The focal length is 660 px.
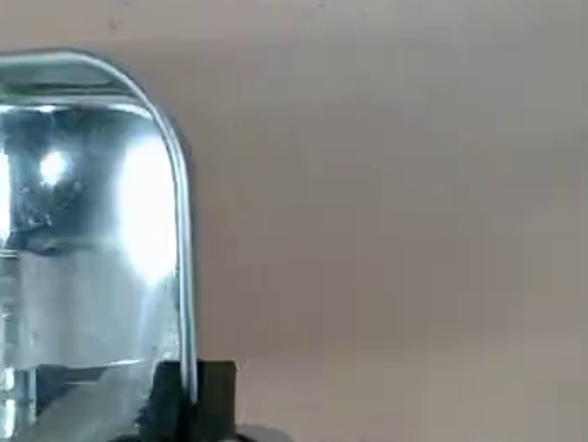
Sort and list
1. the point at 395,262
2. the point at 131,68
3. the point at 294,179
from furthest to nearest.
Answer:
1. the point at 395,262
2. the point at 294,179
3. the point at 131,68

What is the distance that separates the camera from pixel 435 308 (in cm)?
50.3

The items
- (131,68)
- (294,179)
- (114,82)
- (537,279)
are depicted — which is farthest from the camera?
(537,279)

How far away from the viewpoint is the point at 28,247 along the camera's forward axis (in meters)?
0.188

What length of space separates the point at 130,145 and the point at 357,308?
13.45 inches

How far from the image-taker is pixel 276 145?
17.12 inches

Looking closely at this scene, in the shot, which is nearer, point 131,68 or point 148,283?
point 148,283

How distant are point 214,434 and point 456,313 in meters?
0.412

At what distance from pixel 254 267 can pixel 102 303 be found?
0.277 metres

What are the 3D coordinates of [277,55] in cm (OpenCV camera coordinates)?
(-1.1, -10.7, 41.6)

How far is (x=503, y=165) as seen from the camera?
47.7cm

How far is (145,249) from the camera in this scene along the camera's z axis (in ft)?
0.578

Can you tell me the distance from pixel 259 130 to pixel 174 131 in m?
0.294

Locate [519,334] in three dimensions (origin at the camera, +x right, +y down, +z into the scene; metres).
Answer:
(0.170, 0.085, 0.527)

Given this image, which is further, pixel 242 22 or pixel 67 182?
pixel 242 22

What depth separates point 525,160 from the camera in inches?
18.86

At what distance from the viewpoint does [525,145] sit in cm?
47.5

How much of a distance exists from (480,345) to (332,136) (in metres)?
0.205

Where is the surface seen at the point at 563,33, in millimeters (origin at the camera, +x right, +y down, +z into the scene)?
(183, -129, 454)

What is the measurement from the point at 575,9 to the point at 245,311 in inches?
12.07

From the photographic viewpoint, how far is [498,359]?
1.741 ft

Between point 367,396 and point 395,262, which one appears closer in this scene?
point 395,262

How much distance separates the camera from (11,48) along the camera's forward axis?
14.97 inches
